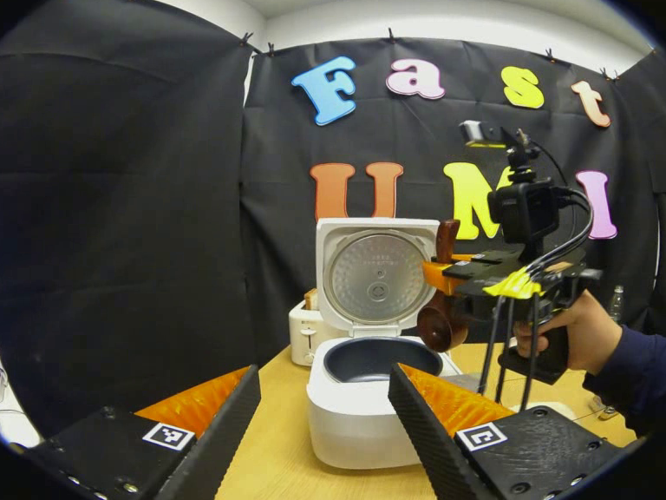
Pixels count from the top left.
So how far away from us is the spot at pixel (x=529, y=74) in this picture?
67.4cm
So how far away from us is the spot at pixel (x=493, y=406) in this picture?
8.4cm
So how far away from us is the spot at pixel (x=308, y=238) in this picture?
92.4cm
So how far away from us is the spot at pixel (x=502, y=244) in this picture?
79.0cm
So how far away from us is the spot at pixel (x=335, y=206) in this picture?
91.9cm
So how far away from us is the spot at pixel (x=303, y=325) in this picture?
61.3cm
